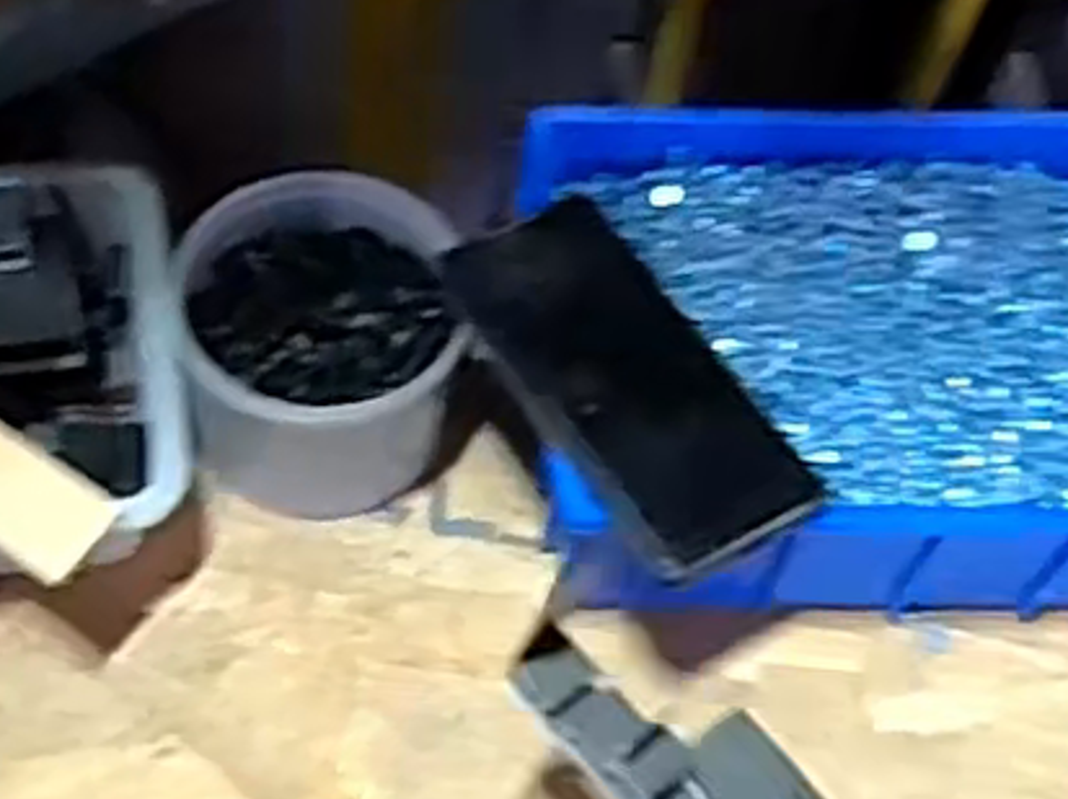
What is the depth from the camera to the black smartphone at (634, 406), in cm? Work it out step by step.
Edge pixels: (493, 230), (751, 552)
Real size across the view ≈ 15.2 cm
Size in the image = √((751 - 493)² + (552 - 230)²) = 413 px
Focal length ≈ 1640 px
Depth = focal length × real size / size in the image = 1640 × 15.2 / 413 = 60.4 cm
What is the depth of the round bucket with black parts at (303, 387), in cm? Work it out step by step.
Edge pixels: (321, 171), (321, 523)
Real size across the view ≈ 14.5 cm
Size in the image = 523 - 171 = 352 px
Depth = focal length × real size / size in the image = 1640 × 14.5 / 352 = 67.6 cm
